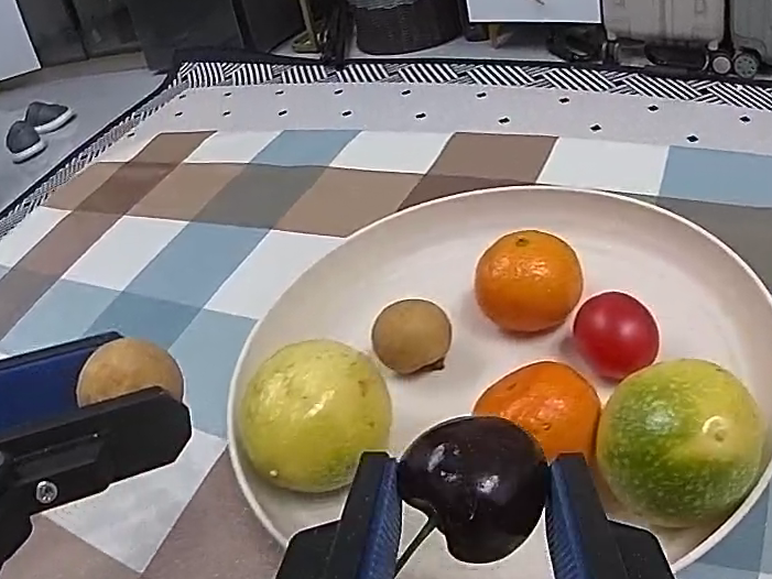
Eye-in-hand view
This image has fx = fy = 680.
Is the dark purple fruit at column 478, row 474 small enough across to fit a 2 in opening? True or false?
True.
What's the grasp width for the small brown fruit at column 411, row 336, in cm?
2.9 cm.
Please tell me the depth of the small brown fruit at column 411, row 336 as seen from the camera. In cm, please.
24.4 cm.
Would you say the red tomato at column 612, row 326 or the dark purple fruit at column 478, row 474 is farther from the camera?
The red tomato.
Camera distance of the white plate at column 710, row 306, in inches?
9.9 in.
